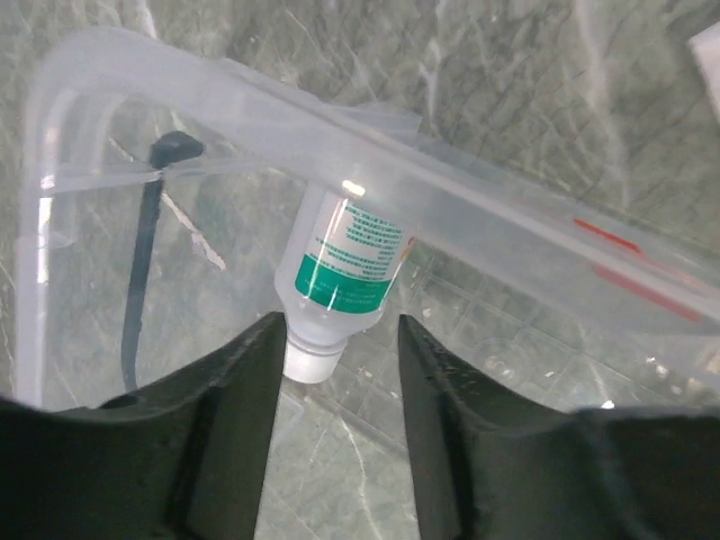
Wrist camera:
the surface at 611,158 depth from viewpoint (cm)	14.8
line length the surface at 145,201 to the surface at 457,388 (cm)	22.0
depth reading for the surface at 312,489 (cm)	25.2
